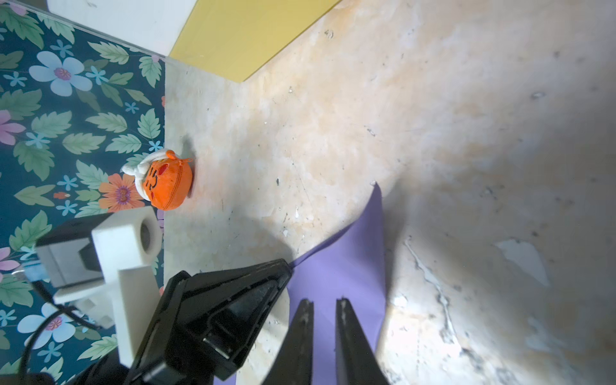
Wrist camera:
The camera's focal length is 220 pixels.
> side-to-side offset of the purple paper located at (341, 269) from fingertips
Right 16 mm.
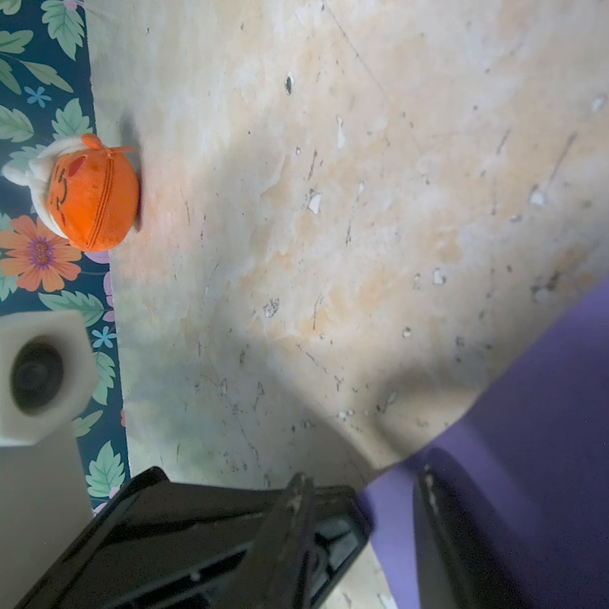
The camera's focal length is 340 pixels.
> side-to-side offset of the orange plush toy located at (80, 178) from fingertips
Left 225 mm.
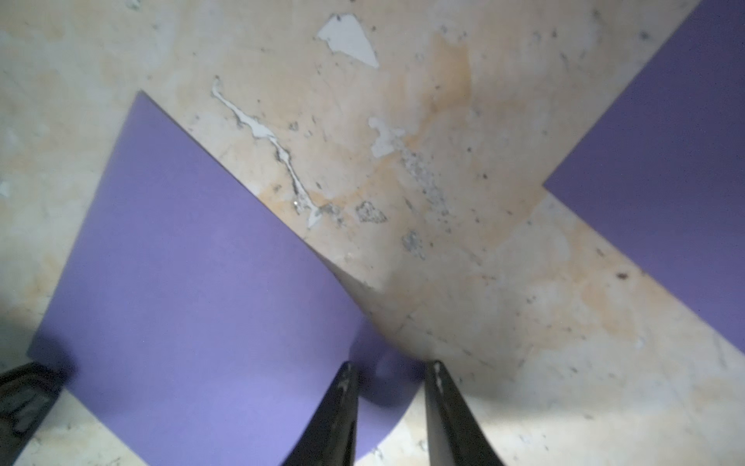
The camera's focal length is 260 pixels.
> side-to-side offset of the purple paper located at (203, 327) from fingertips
Left 75 mm.
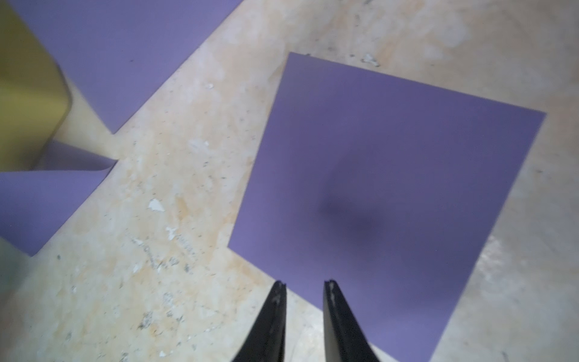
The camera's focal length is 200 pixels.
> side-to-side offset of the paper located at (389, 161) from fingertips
Right 54 mm.
